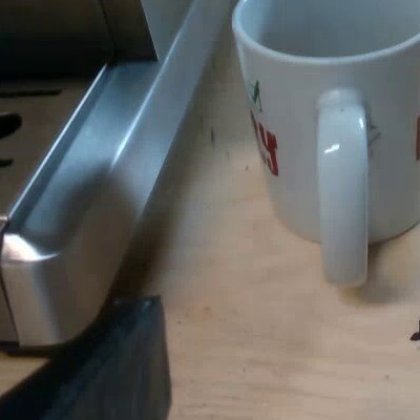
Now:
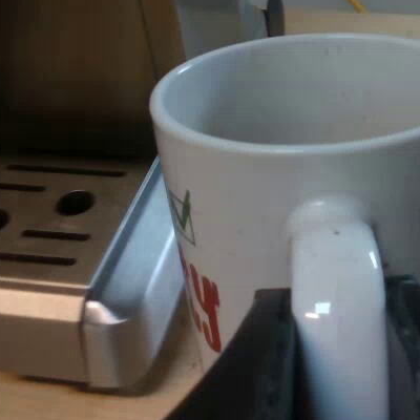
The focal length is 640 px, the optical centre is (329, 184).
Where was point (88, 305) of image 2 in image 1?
[6, 239]
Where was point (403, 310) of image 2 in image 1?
on the gripper
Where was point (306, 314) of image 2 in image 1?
moved
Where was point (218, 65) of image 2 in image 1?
moved
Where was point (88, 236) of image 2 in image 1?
[10, 161]
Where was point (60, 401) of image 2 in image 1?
out of view
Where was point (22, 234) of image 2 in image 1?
out of view
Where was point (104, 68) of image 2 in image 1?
out of view
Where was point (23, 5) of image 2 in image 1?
out of view
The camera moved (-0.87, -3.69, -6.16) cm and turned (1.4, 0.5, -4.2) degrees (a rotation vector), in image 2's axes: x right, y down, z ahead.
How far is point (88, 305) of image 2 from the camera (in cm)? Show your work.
Same point in image 1: (6, 239)
Lens distortion: small
Corrected for the turn = (6, 239) rotated by (-1.4, -0.5, 4.2) degrees = (-5, 231)
Disparity in x = -5 - 88 = -93 px
Pixels from centre = -5 - 329 = -334 px
Depth = (focal length * move right - pixels from centre * move ahead) / disparity = (640 * (-0.87) - (-334) * (-6.16)) / (-93) = (-556.8 - 2057.44) / (-93) = -2614.24 / (-93) = 28.1 cm
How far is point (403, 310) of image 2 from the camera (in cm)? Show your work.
Same point in image 1: it moves with the camera, so can't triangulate
Estimated depth ~ 9.7 cm
